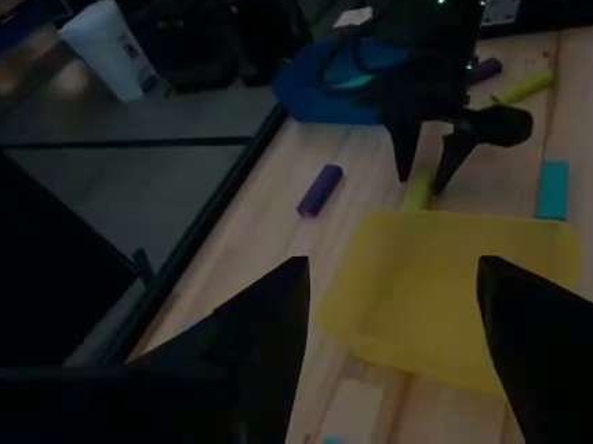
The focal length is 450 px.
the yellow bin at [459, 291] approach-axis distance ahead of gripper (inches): 9.9
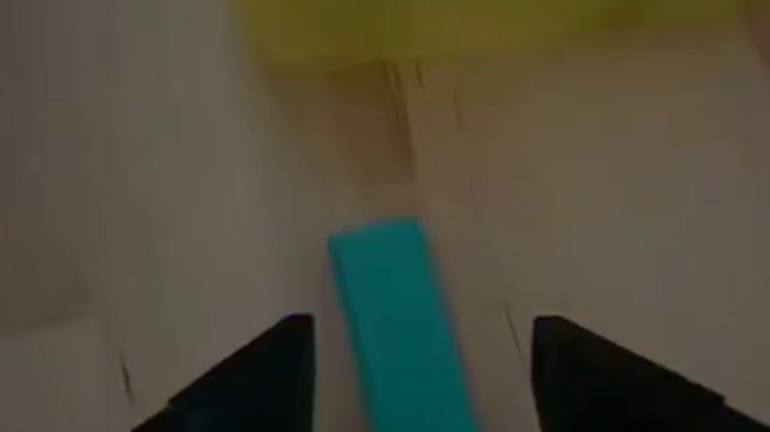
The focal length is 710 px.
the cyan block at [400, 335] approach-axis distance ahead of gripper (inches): 2.2
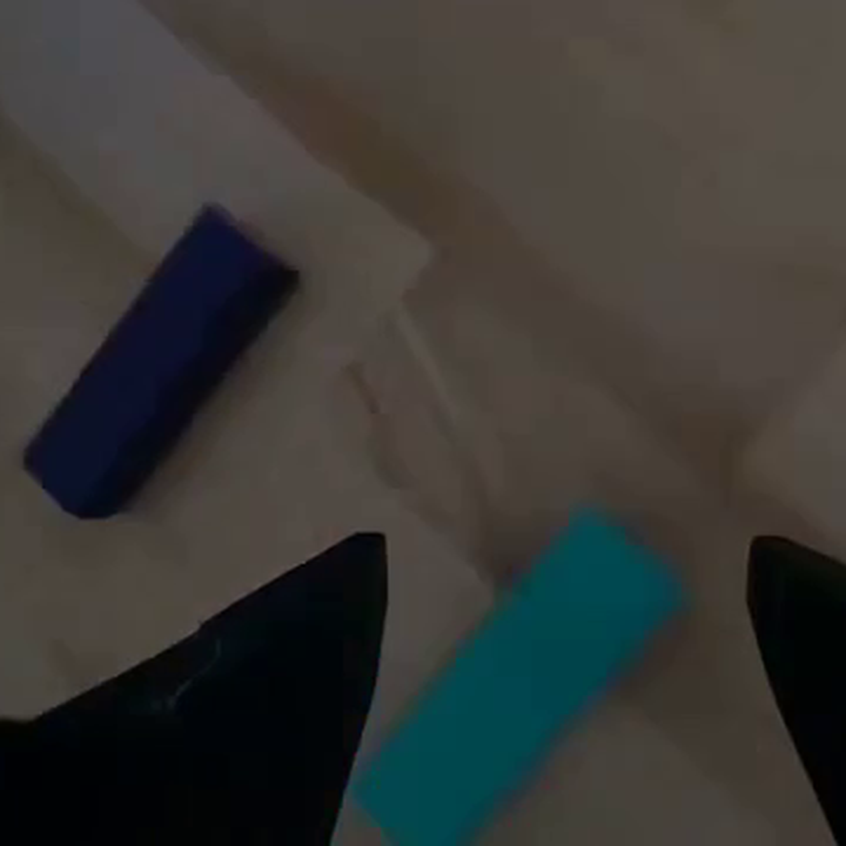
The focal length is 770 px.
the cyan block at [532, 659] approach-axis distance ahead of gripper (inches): 1.0
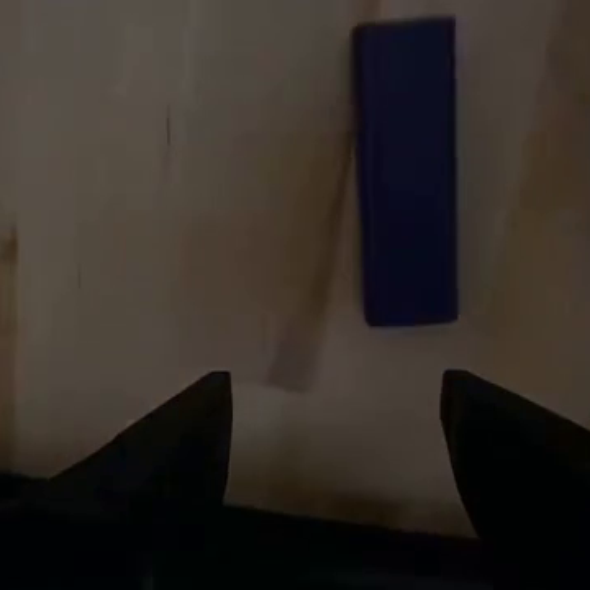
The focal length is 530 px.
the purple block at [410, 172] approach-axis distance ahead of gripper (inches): 1.8
